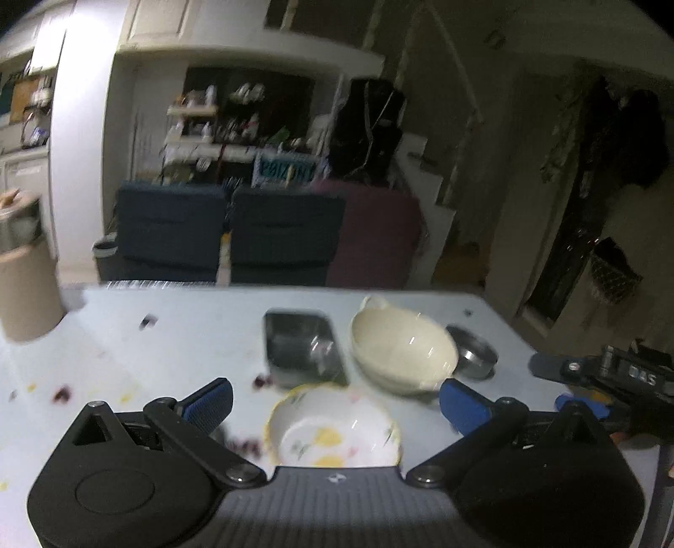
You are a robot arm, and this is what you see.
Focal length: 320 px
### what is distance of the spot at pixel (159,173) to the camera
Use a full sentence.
From where the picture was taken, the spot at pixel (159,173) is about 6ft away.

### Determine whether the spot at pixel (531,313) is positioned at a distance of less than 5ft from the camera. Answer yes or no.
No

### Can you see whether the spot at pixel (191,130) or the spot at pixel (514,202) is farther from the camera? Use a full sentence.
Between the spot at pixel (191,130) and the spot at pixel (514,202), the greater distance from the camera belongs to the spot at pixel (514,202).

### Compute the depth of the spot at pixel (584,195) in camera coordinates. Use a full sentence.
The distance from the camera to the spot at pixel (584,195) is 5ft.

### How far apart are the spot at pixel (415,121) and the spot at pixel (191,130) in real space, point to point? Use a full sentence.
The segment joining the spot at pixel (415,121) and the spot at pixel (191,130) has a length of 5ft.

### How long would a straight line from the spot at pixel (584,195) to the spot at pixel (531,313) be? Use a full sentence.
The distance from the spot at pixel (584,195) to the spot at pixel (531,313) is 4ft.

